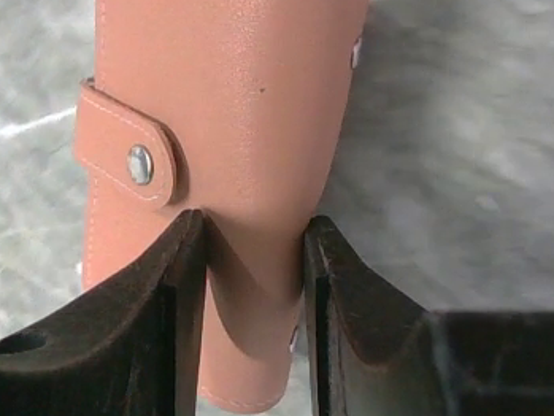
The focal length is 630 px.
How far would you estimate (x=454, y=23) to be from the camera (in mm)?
137

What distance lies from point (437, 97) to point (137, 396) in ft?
0.325

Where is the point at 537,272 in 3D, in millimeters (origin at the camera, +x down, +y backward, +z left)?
(15, -145, -60)

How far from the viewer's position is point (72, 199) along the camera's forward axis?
0.653 feet

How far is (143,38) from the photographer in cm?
14.3

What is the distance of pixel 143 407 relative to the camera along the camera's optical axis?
0.259ft

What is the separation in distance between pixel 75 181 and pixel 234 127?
0.281 ft

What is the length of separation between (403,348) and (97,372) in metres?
0.034

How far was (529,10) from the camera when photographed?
0.427ft

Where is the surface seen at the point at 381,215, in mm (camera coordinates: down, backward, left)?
(2, -157, -26)

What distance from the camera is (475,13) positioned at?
0.442 feet

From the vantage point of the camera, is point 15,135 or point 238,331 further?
point 15,135

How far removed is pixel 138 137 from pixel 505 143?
0.279 feet

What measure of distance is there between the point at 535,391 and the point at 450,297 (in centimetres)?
12.7

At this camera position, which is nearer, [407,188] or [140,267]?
[140,267]

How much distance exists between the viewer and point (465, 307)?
15.9cm

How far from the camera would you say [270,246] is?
0.455 feet

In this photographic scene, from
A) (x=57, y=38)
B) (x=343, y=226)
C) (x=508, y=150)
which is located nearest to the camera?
(x=508, y=150)

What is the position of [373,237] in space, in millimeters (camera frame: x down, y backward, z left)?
(7, -159, -24)

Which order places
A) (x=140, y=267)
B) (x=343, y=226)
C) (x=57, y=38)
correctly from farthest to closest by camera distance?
(x=57, y=38) → (x=343, y=226) → (x=140, y=267)

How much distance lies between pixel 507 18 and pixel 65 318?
0.351ft

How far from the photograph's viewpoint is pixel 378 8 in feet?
0.471

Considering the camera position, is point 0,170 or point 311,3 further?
point 0,170
